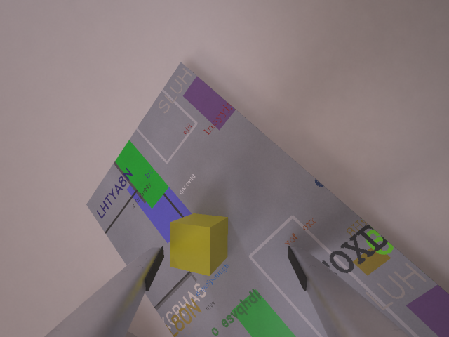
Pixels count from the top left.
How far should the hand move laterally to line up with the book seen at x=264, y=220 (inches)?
1.0 right
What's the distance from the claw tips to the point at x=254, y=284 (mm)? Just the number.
34
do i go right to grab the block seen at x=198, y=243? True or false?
False.
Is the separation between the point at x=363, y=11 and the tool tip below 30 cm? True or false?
True.
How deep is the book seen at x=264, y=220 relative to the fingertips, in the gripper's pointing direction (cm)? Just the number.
1.2
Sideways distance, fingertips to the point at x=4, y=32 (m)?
0.307 left
